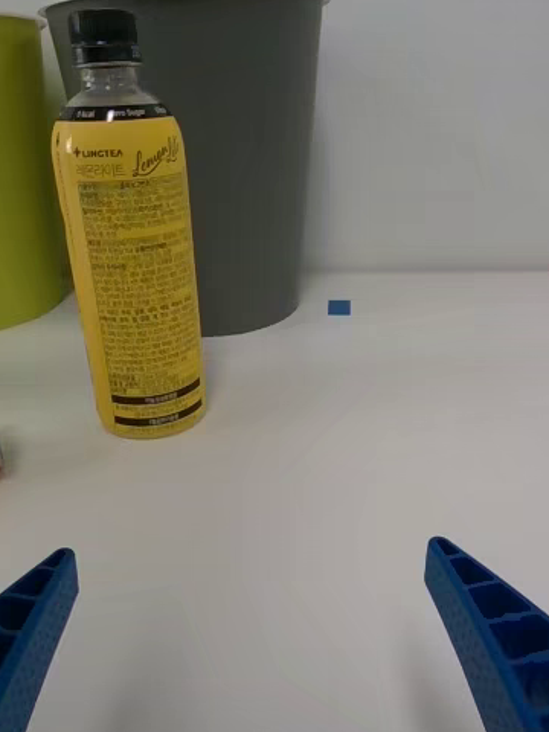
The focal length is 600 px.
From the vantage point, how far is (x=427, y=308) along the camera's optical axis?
20.17 inches

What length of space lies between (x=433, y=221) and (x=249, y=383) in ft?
0.995

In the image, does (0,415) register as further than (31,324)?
No

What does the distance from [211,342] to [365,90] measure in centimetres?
27.3

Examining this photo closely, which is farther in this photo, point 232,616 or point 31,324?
point 31,324

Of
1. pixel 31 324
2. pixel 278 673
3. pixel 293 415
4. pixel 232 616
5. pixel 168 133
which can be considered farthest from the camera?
pixel 31 324

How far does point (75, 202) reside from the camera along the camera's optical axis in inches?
10.76

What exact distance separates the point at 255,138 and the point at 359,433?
0.213 metres

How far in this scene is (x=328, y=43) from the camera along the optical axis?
525mm

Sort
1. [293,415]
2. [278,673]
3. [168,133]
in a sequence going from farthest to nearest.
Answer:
[293,415], [168,133], [278,673]

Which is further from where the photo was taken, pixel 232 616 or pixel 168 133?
pixel 168 133

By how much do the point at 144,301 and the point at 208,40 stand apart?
0.182 meters

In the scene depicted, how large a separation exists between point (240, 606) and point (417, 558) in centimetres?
7.5

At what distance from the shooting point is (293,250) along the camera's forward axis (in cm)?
48.2

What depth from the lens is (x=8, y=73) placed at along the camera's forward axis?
43.6 centimetres

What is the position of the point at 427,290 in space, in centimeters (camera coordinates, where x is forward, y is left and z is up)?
(55.5, -14.0, 6.9)

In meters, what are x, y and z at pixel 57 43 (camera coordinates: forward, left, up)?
(0.399, 0.145, 0.216)

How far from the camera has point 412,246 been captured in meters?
0.604

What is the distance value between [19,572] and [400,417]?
0.711 feet

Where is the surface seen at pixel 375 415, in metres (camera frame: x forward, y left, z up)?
(0.350, -0.059, -0.029)

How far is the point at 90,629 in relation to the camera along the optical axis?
0.213 m

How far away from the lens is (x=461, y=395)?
37.1cm

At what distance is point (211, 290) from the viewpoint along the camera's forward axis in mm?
448
